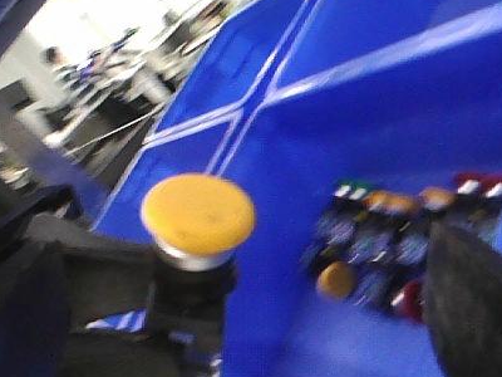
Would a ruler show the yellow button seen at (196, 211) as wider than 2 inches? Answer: No
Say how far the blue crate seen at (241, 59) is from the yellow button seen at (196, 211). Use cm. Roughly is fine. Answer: Around 103 centimetres
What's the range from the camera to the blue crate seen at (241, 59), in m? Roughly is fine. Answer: Around 1.23 metres
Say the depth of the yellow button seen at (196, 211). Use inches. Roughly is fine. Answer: Around 8 inches
